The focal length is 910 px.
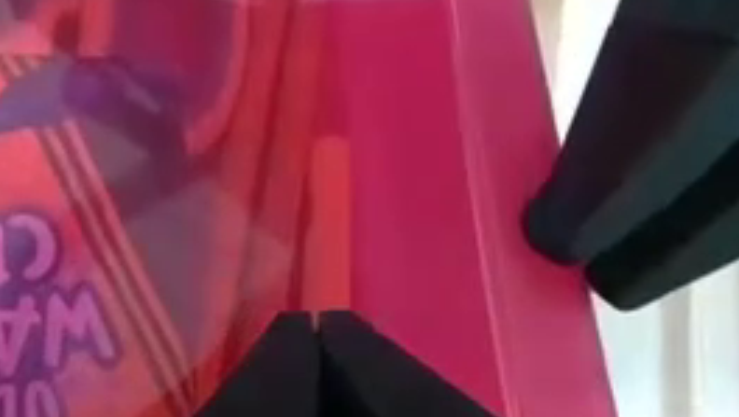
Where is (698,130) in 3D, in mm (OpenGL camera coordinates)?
(44, 11, -133)

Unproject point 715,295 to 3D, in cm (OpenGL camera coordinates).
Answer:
(7.7, -2.0, -22.0)

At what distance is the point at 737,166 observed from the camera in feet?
0.461

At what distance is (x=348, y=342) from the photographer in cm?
9.5

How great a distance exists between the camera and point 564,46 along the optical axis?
222 millimetres

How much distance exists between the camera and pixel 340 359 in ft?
0.299

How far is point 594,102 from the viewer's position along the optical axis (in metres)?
0.137

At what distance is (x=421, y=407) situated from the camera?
81mm

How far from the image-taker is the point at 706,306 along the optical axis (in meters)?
0.217

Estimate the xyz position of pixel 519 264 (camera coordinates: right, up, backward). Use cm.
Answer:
(2.2, -0.8, -14.2)

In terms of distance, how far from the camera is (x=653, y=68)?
0.435ft

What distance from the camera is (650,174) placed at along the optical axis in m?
0.136

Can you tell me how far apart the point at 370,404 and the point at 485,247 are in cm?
6.4
